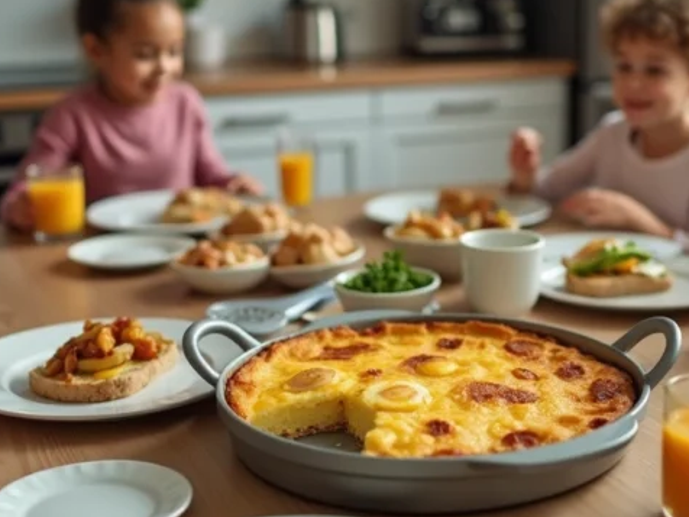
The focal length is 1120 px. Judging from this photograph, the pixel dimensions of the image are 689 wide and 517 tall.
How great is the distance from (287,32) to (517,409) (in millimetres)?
3535

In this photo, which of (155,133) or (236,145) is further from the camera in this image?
(236,145)

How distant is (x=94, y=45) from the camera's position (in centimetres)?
288

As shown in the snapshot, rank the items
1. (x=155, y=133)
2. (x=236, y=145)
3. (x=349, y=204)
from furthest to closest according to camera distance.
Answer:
1. (x=236, y=145)
2. (x=155, y=133)
3. (x=349, y=204)

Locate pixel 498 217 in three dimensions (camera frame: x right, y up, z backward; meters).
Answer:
(0.28, 0.07, -2.02)

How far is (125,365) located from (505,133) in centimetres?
306

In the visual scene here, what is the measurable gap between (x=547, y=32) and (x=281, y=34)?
3.51 feet

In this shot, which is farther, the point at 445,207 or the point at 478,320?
the point at 445,207

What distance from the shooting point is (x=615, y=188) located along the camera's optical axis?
2651 millimetres

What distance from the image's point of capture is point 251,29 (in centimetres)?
451

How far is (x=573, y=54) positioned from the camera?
4214 millimetres

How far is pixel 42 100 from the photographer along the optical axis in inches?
142

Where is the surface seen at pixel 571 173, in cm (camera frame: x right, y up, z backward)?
(55, 21, -269)

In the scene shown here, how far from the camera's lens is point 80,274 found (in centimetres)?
197

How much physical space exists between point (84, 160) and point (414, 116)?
1527mm

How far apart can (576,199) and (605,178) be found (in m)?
0.46

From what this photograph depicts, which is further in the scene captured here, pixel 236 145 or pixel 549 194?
pixel 236 145

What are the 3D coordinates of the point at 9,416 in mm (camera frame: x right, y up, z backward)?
(-379, -179, -1300)

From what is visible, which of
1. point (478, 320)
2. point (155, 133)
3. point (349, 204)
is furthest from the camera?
point (155, 133)

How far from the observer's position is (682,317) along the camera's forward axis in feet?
5.27

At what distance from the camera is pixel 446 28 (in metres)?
4.36

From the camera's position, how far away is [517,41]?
4419 mm

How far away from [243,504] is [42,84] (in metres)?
2.96
